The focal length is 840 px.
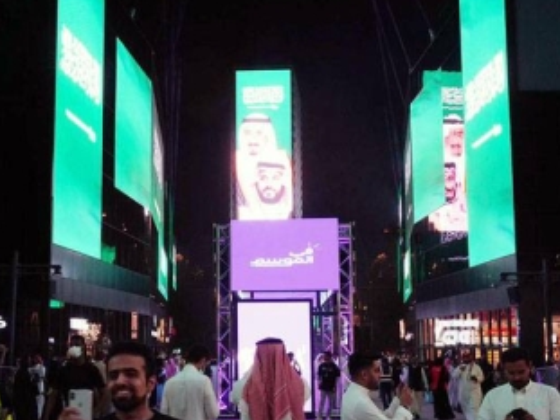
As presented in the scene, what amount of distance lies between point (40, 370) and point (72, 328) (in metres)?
17.6

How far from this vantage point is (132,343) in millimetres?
3261

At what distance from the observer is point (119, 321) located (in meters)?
47.3

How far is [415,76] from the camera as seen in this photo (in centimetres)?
6197

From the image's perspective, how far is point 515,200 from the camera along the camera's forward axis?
1519 inches

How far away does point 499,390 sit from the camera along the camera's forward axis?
21.5 ft

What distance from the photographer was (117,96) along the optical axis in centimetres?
4704

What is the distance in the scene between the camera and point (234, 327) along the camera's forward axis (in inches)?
844

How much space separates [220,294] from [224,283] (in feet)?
1.04

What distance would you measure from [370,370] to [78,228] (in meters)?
32.8

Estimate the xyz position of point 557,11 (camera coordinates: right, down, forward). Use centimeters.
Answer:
(1247, -889, 3939)

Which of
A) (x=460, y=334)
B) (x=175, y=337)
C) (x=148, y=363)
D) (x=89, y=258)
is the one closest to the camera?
(x=148, y=363)

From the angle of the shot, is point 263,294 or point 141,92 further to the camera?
point 141,92

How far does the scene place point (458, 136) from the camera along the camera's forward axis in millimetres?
48938

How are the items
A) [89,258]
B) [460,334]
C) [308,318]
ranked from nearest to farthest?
[308,318] → [89,258] → [460,334]

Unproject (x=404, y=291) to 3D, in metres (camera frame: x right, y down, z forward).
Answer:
(10.22, 6.72, 69.85)

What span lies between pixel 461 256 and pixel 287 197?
36.4ft

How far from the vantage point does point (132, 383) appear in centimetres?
307

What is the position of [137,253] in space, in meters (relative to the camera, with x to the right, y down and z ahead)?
(-8.94, 2.71, 52.38)

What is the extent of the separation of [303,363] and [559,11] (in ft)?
83.1

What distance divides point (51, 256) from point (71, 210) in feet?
10.9

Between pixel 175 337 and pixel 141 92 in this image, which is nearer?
pixel 141 92

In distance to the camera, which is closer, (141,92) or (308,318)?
(308,318)
